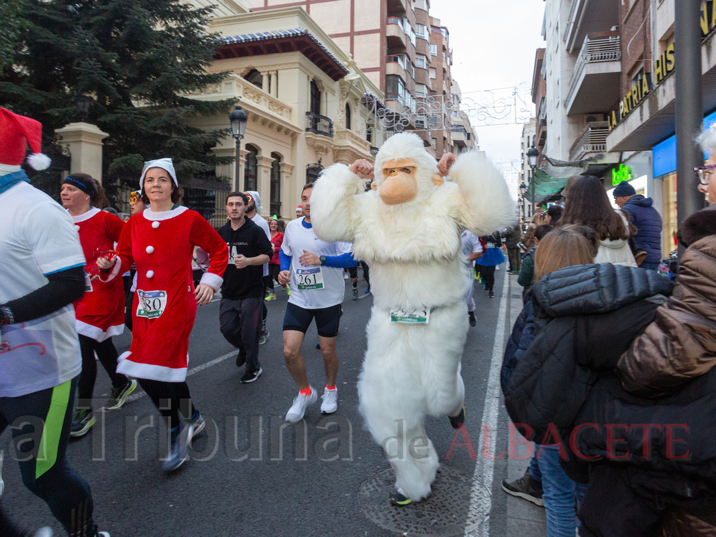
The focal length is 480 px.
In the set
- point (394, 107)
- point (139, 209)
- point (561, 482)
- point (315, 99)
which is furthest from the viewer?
point (394, 107)

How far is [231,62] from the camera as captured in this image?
23536 millimetres

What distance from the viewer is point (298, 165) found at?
23.5m

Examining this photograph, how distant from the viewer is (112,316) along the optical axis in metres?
3.84

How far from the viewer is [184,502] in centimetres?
274

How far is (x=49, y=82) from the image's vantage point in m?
14.3

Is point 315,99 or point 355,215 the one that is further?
point 315,99

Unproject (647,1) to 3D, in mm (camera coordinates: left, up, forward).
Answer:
(-8037, 7424, 13534)

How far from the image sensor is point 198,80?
15.5m

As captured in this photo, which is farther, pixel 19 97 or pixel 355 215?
pixel 19 97

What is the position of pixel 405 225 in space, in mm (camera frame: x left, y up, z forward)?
(-273, 250, 2769)

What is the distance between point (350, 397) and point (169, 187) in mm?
2506

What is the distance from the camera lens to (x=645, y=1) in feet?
44.9

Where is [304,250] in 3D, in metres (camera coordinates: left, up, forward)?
(0.47, 0.16, 4.18)

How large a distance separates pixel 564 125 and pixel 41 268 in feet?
89.5

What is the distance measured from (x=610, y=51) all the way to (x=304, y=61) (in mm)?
13141

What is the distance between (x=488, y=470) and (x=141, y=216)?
9.47 feet

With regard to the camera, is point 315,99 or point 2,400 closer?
point 2,400

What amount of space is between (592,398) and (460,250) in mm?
1443

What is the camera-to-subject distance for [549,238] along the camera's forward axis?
204cm

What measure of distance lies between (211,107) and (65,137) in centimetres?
540

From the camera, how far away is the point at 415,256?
8.79 ft

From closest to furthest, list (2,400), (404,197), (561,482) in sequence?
(2,400) < (561,482) < (404,197)
